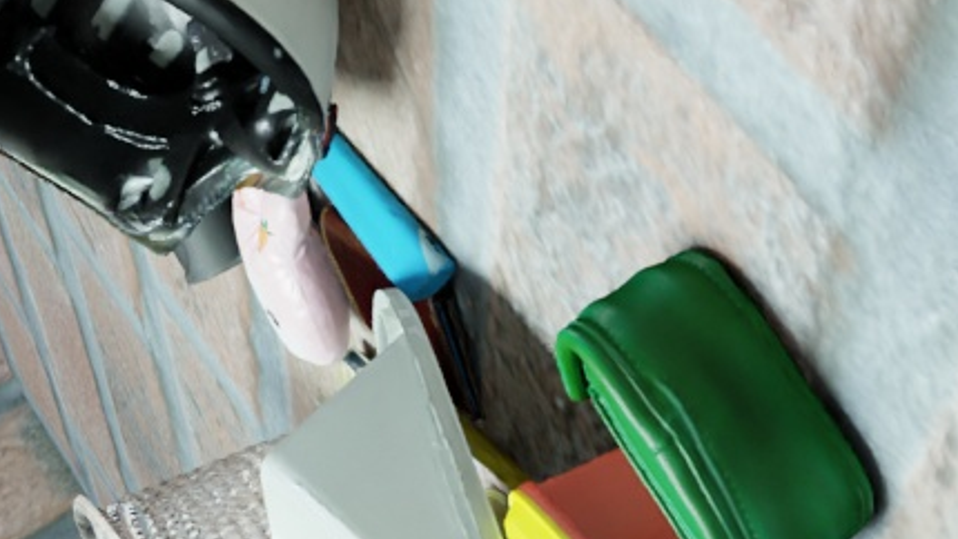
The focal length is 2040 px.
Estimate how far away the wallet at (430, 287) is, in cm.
113.6
